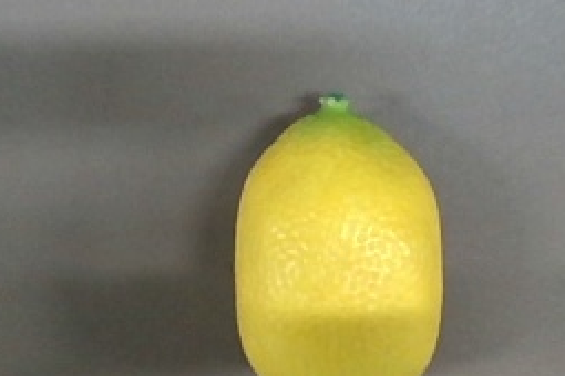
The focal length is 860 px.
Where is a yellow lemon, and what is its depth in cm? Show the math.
Location: (335, 222)
Edges: (235, 256), (439, 256)
Apparent size = 439 - 235 = 204 px
True size: about 5.5 cm
Distance = focal length * true size / apparent size = 860 * 5.5 / 204 = 23.2 cm
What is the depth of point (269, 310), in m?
0.23
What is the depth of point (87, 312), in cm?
28.2
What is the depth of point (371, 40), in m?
0.27
